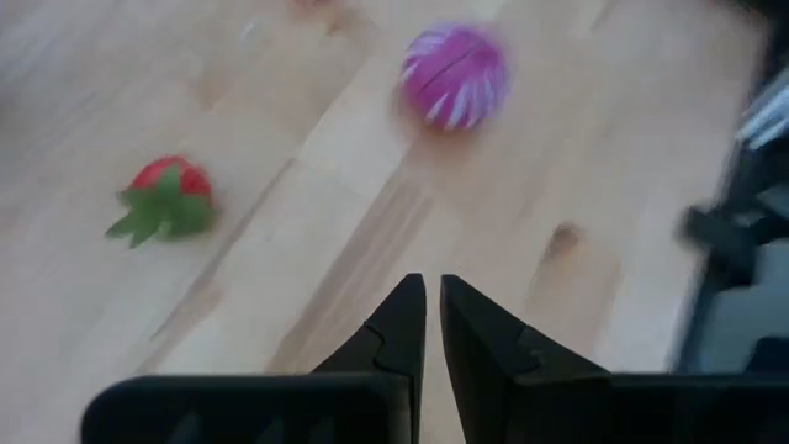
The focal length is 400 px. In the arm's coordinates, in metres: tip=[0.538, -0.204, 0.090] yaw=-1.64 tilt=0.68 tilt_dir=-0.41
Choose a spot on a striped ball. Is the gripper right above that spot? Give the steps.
Striped ball: pixel (456, 80)
Spot straight below the gripper: (372, 315)
Gap right in the image ≈ 0.032 m
Gap up in the image ≈ 0.107 m
Image right, in the arm's axes = (cos(yaw), sin(yaw)) = (cos(-1.64), sin(-1.64)) = (-0.069, -0.998)
Image up, in the arm's axes = (-sin(yaw), cos(yaw)) = (0.998, -0.069)
Move = gap right × image right + gap up × image up = 0.032 × (-0.069, -0.998) + 0.107 × (0.998, -0.069) = (0.105, -0.039) m
New position = tip + move = (0.538, -0.204) + (0.105, -0.039) = (0.643, -0.243) m
Length of the move = √(0.105² + (-0.039)²) = 0.112 m
Lined up (within 0.02 m)? 0.112 ≥ 0.02, so no
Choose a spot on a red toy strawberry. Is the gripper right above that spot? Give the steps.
Red toy strawberry: pixel (165, 197)
Spot straight below the gripper: (372, 315)
Gap right in the image ≈ -0.088 m
Gap up in the image ≈ 0.041 m
Image right, in the arm's axes = (cos(yaw), sin(yaw)) = (cos(-1.64), sin(-1.64)) = (-0.069, -0.998)
Image up, in the arm's axes = (-sin(yaw), cos(yaw)) = (0.998, -0.069)
Move = gap right × image right + gap up × image up = -0.088 × (-0.069, -0.998) + 0.041 × (0.998, -0.069) = (0.047, 0.085) m
New position = tip + move = (0.538, -0.204) + (0.047, 0.085) = (0.585, -0.119) m
Length of the move = √(0.047² + 0.085²) = 0.097 m
Lined up (within 0.02 m)? 0.097 ≥ 0.02, so no
